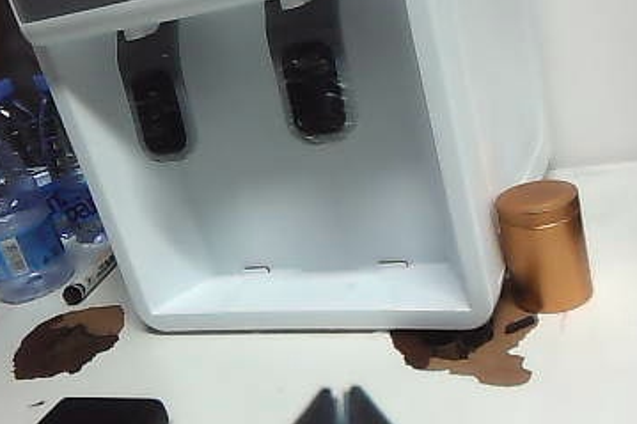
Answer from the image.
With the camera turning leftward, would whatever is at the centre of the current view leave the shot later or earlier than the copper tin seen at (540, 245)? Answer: Later
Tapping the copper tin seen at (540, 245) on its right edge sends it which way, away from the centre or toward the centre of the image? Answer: Toward the centre
